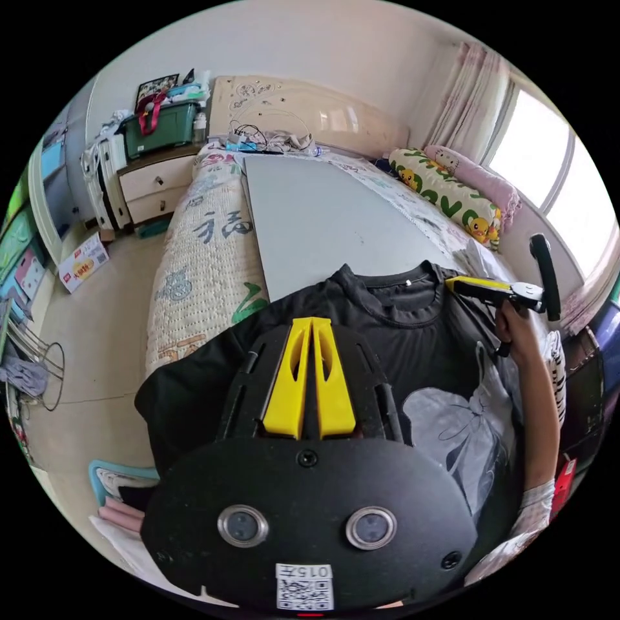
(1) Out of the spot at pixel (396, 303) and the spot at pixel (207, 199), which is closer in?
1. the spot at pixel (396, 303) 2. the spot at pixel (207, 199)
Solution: 1
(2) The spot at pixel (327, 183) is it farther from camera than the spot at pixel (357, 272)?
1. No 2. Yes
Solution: 2
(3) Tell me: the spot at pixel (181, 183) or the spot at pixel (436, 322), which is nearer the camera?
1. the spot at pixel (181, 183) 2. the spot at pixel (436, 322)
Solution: 2
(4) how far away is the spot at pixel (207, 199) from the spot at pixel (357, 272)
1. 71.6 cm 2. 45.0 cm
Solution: 2
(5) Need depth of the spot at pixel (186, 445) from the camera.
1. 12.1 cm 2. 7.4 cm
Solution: 1
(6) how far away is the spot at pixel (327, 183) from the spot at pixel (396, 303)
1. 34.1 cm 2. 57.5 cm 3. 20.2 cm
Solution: 2
